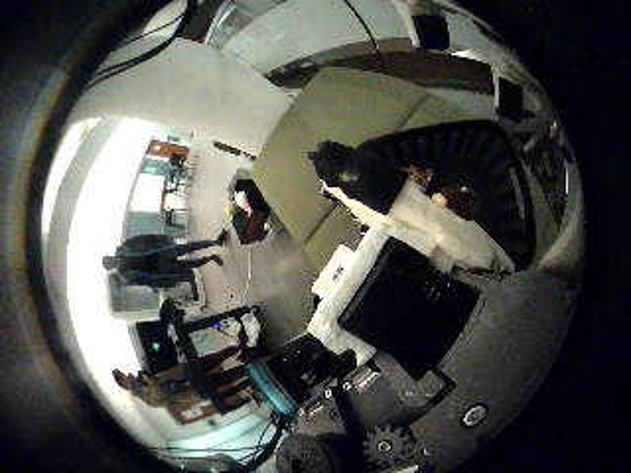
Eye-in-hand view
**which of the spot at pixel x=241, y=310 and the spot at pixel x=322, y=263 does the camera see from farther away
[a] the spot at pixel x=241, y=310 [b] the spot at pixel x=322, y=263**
[a]

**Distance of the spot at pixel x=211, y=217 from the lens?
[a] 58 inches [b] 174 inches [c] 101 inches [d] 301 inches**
[c]

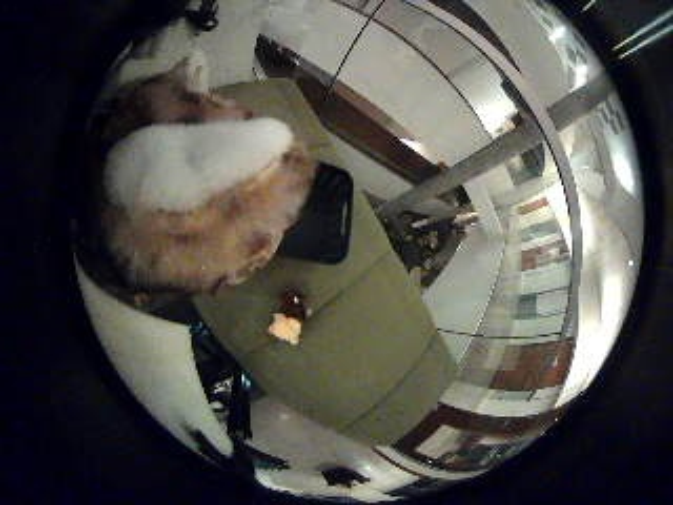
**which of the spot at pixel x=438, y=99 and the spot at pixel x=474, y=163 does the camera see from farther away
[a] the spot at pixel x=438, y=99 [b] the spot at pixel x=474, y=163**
[b]

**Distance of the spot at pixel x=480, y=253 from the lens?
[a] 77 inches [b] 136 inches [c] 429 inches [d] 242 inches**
[b]

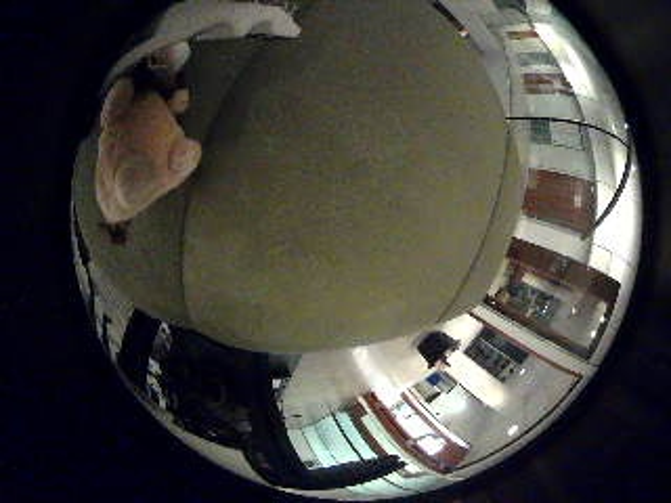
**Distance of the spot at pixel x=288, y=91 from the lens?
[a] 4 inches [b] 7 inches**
[a]

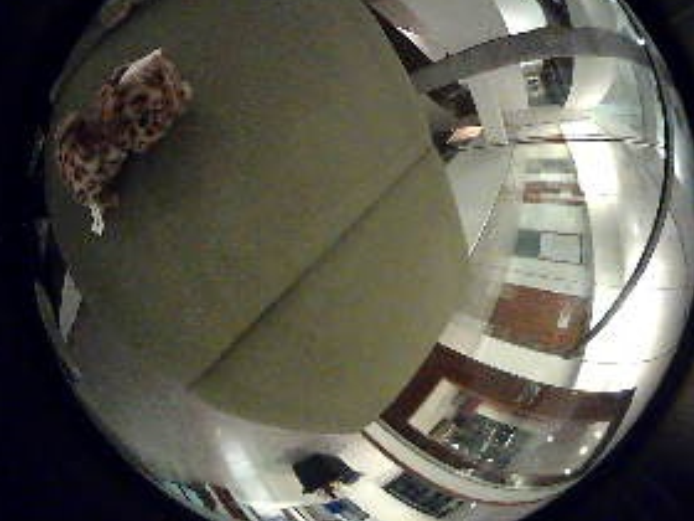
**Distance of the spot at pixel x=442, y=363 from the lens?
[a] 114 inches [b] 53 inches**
[b]

